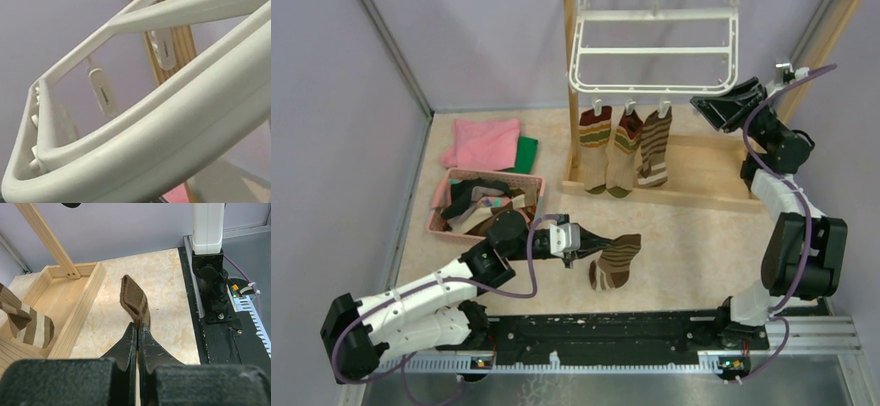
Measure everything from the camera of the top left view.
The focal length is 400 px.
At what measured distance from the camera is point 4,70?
88.2 cm

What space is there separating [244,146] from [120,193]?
0.810m

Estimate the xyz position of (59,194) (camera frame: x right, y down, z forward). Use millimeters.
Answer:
(-18, 22, 92)

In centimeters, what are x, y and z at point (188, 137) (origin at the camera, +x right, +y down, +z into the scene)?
(1.1, 0.8, 8.9)

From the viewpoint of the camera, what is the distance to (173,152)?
0.294 feet

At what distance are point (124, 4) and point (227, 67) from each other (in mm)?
909

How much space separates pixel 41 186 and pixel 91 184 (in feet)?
0.045

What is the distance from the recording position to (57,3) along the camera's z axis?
0.908 metres

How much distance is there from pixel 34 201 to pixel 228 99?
0.167 ft

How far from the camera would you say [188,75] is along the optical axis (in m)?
0.095

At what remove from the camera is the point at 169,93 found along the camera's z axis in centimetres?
9.5

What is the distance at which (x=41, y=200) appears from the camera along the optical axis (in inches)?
3.68

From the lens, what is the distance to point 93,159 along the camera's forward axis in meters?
0.091

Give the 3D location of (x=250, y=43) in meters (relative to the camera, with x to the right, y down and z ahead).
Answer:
(0.024, -0.012, 0.091)

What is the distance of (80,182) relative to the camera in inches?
3.58

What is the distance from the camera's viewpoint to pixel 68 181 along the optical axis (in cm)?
9.2
